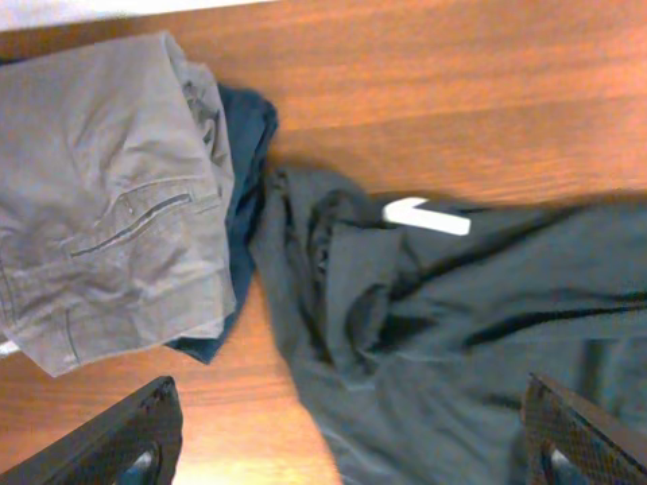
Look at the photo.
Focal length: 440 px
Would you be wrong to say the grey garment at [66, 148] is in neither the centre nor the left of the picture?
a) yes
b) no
a

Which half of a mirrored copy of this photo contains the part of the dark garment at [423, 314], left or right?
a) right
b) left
b

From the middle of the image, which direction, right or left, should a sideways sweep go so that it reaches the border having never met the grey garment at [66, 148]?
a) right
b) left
a

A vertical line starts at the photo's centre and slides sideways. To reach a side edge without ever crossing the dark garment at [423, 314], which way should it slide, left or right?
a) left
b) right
a

